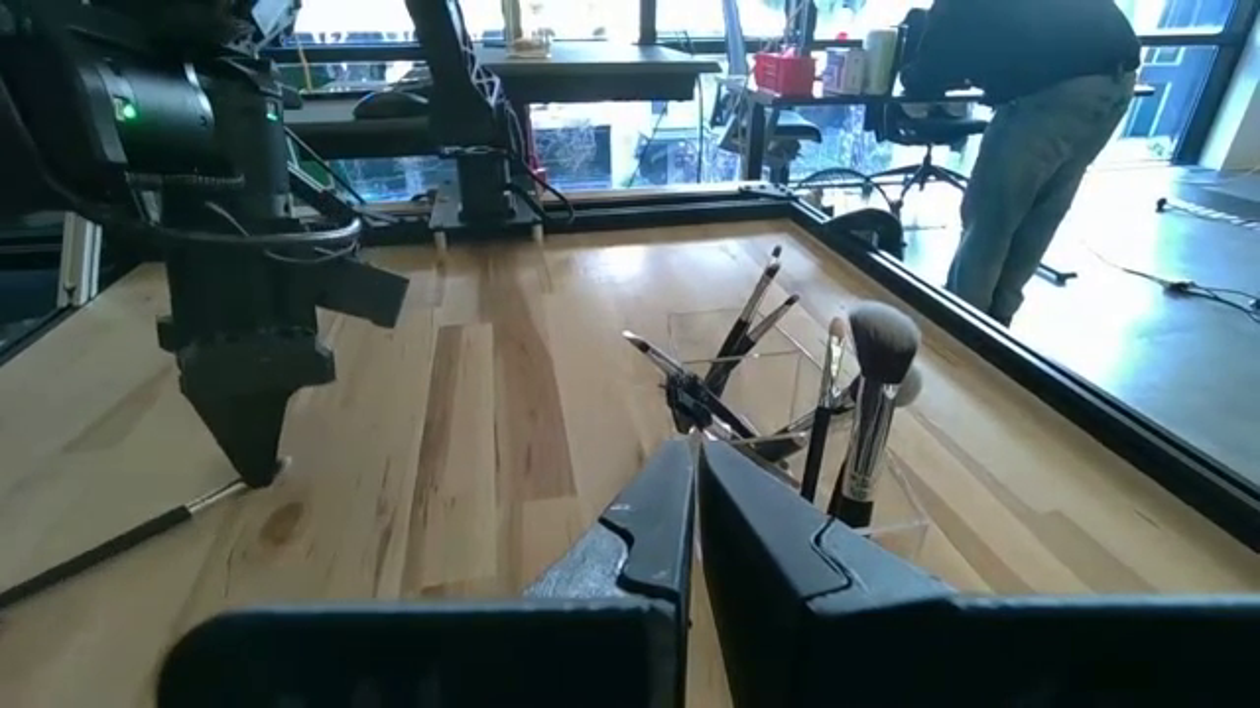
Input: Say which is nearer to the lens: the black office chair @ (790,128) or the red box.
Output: red box
